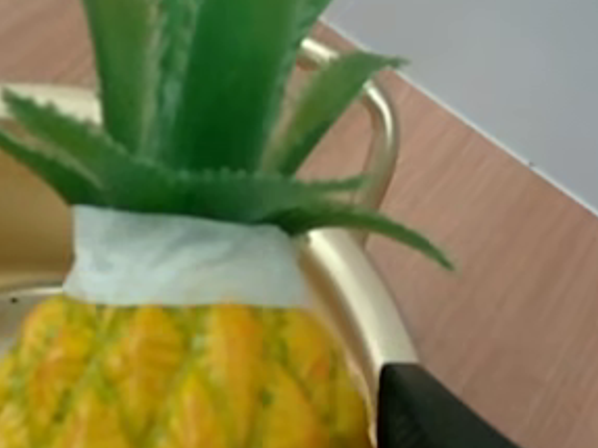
Let me know the depth of the spot at (61,344). ~9.7 centimeters
How much distance lies between the spot at (376,17) and the spot at (517,246), point to point? ~10.3 centimeters
Find which of the spot at (457,315) and the spot at (344,30) lies farther from the camera. the spot at (344,30)
How far from the camera would you say the spot at (96,292) is? ~10.0 centimeters
